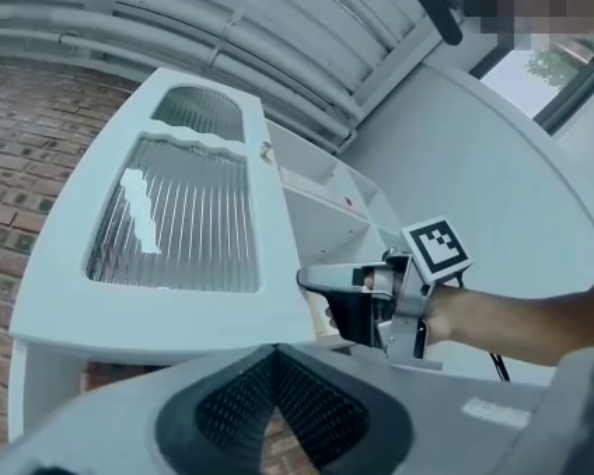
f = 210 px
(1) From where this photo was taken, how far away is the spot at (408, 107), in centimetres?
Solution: Roughly 128.8 cm from the viewpoint.
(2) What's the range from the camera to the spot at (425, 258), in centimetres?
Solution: Looks like 20.5 cm.
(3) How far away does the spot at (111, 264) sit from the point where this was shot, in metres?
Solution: About 0.148 m.
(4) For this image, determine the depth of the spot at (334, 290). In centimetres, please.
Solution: I'd say 24.0 cm.
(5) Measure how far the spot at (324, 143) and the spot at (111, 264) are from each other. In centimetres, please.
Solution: roughly 152.2 cm
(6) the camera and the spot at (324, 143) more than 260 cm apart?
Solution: No
